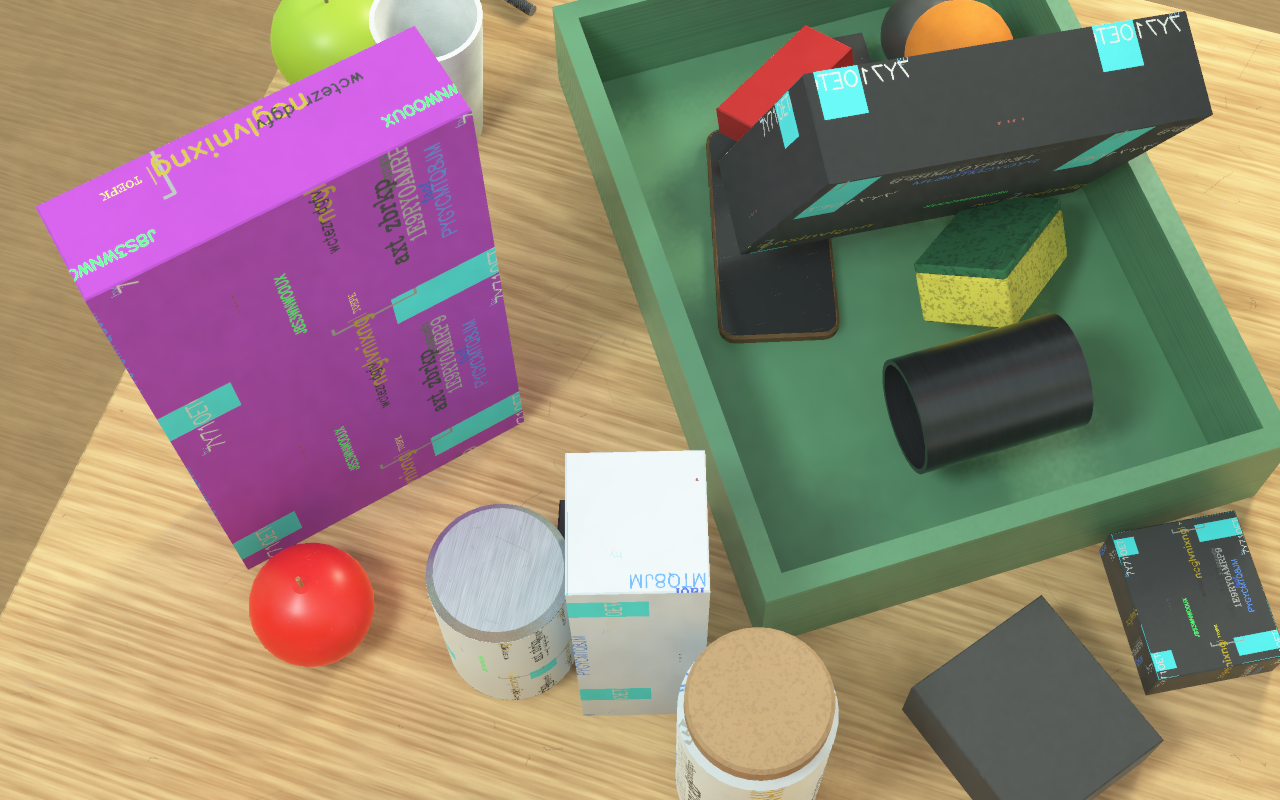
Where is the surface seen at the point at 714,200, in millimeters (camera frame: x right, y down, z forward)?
(46, -123, 1106)

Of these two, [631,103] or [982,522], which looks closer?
[982,522]

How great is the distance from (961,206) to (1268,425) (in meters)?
0.213

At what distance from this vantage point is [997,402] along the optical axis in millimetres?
955

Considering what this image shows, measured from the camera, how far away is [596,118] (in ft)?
3.468

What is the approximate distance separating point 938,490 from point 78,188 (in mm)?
512

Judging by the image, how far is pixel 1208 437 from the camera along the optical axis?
1037 millimetres

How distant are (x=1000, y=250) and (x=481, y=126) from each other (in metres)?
0.341

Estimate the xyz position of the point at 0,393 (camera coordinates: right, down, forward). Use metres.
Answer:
(-0.730, -0.007, 2.047)

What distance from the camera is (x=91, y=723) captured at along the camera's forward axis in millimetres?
980

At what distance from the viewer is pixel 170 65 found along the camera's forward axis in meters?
2.241

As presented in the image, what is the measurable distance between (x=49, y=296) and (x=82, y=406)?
154 mm

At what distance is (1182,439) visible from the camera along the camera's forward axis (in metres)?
1.042

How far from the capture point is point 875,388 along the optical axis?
105.9 cm

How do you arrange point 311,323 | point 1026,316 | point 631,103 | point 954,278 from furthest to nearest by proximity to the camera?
point 631,103 → point 1026,316 → point 954,278 → point 311,323

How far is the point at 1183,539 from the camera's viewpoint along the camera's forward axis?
0.988 meters

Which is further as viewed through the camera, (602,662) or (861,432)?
(861,432)
